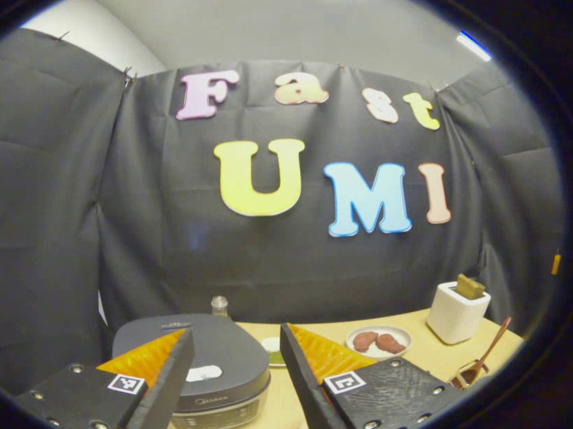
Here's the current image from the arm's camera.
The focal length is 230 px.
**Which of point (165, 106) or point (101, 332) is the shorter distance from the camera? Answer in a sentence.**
Between point (165, 106) and point (101, 332), the one that comes first in depth is point (101, 332).

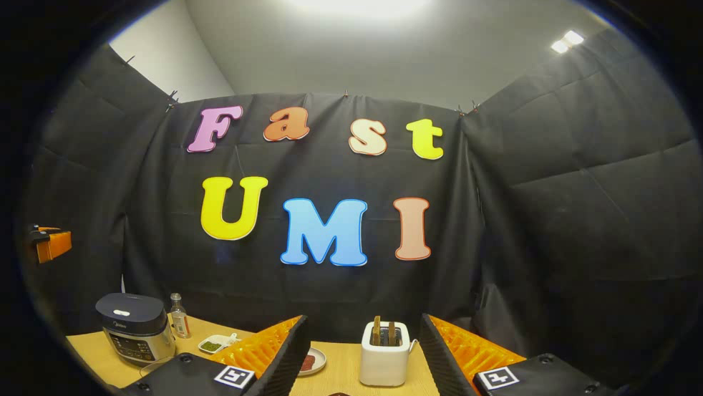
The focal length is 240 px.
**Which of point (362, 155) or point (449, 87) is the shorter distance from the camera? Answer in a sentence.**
Between point (362, 155) and point (449, 87), the one that comes first in depth is point (362, 155).

